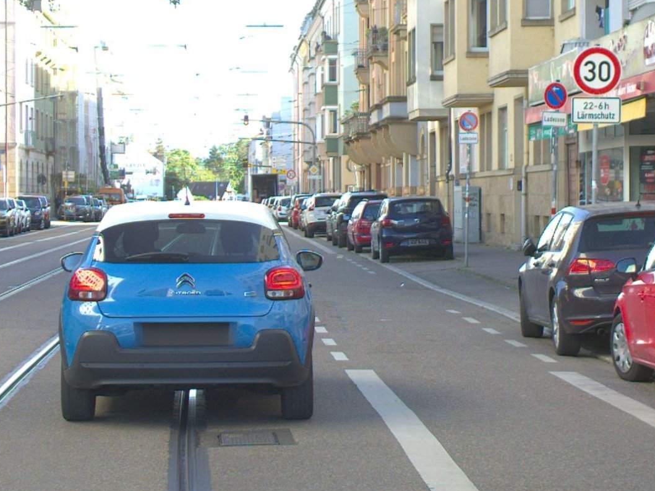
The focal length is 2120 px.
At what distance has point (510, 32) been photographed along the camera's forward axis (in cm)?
5016

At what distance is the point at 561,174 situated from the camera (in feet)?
162

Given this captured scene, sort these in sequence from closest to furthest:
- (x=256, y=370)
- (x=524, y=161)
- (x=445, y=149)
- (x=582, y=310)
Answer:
1. (x=256, y=370)
2. (x=582, y=310)
3. (x=524, y=161)
4. (x=445, y=149)

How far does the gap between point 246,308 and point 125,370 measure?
0.85m

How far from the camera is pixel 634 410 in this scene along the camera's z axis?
15390 millimetres

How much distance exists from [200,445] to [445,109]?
56.5 meters

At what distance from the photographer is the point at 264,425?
1415 centimetres

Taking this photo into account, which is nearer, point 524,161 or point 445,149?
point 524,161

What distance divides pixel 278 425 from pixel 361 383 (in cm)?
319

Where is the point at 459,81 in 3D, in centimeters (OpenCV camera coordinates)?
(431, -530, 6919)

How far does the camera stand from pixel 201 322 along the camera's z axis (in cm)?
1326

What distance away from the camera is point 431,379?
699 inches

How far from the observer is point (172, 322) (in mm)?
13265

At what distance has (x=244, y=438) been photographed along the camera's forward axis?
13373mm

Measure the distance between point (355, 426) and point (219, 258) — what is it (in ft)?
4.92

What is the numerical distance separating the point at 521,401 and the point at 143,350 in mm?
3784

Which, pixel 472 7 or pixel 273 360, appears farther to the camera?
pixel 472 7

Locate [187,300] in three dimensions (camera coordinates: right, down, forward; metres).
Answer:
(-0.87, 0.34, 13.27)

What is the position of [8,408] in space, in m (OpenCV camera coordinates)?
(-2.30, 1.17, 15.24)

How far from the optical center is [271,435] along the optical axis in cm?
1354

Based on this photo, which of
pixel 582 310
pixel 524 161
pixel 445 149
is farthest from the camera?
pixel 445 149

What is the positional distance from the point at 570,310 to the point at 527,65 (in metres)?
27.5

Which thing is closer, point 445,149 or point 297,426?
point 297,426
